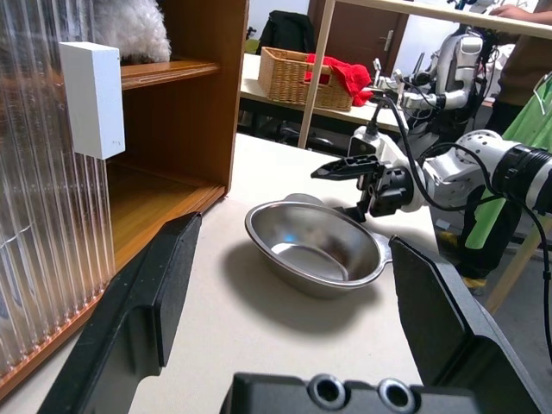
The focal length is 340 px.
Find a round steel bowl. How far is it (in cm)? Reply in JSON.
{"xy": [321, 252], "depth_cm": 40.6}
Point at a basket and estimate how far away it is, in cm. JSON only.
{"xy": [282, 71], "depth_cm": 126.2}
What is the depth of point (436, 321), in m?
0.081
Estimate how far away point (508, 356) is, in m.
0.065
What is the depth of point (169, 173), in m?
0.481
